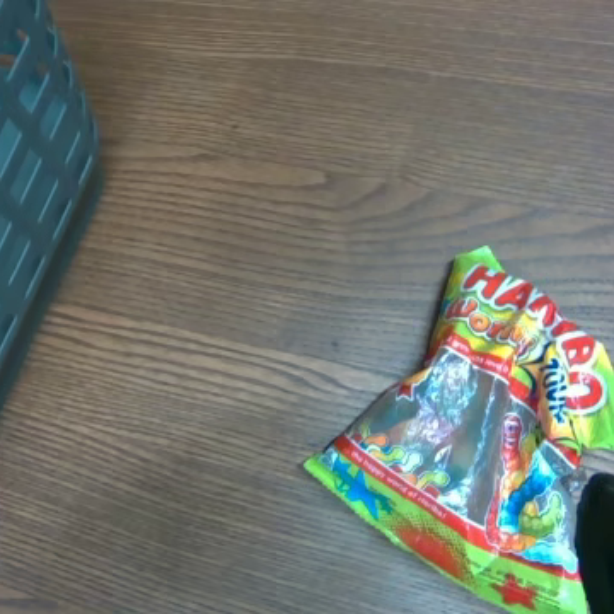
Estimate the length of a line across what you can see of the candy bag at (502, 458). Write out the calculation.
True span ~ 13.4 cm
Edges: (428, 560), (592, 338)
Span in the image = sqrt((592 - 428)**2 + (560 - 338)**2) = 276 px
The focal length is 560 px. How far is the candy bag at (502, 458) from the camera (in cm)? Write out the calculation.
Depth = focal length * true span / span in the image = 560 * 13.4 / 276 = 27.2 cm
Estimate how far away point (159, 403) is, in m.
0.326
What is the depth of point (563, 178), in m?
0.346
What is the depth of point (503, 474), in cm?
26.1
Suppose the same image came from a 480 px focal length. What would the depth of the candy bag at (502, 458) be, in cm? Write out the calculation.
Depth = focal length * true span / span in the image = 480 * 13.4 / 276 = 23.3 cm
